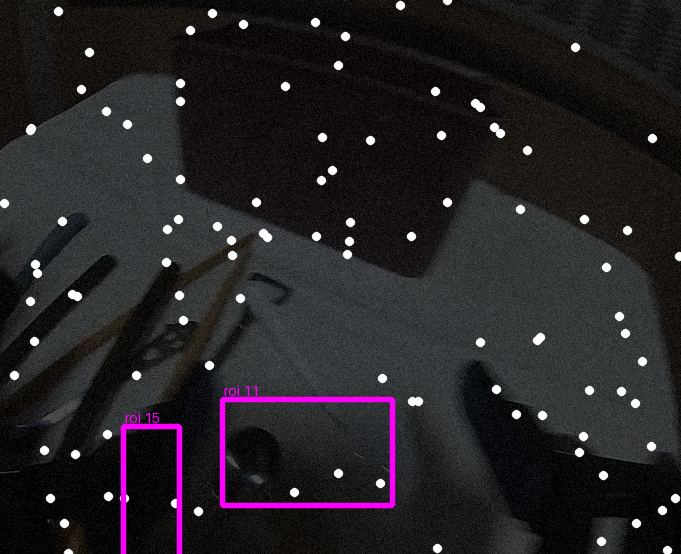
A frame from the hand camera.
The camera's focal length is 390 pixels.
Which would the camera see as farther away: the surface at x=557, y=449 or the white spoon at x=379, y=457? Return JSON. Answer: {"answer": "white spoon at x=379, y=457"}
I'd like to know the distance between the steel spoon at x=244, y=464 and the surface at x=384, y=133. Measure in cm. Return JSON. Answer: {"answer_cm": 15.6}
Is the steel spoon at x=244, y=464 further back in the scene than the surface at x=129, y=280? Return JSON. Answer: {"answer": false}
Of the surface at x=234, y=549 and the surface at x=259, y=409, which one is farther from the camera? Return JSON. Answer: {"answer": "surface at x=259, y=409"}
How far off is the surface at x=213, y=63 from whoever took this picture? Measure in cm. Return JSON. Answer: {"answer_cm": 17.7}
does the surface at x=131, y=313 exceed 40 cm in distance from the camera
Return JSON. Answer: {"answer": false}
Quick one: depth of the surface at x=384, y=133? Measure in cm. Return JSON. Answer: {"answer_cm": 17.3}
